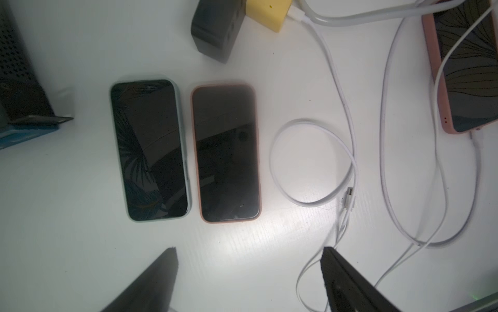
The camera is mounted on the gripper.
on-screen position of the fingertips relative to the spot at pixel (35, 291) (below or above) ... Above.
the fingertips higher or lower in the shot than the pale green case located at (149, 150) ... Lower.
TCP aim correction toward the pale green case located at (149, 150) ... 110 millimetres to the left, then 4 millimetres up.
